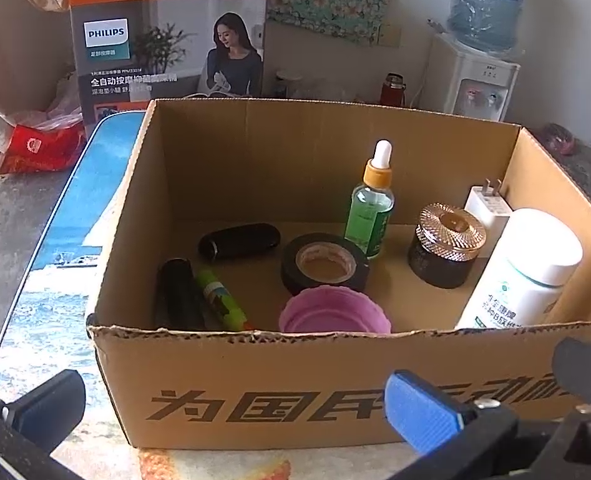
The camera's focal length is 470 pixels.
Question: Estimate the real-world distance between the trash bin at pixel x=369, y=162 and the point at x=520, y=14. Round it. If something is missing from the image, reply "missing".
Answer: missing

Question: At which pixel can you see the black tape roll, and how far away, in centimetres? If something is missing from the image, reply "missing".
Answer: x=326, y=264, 36 cm

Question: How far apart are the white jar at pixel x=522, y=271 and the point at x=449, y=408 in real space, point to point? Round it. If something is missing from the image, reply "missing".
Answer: around 18 cm

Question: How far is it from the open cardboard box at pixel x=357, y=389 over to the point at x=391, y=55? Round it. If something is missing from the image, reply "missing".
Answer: around 171 cm

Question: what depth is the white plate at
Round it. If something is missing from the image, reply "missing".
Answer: missing

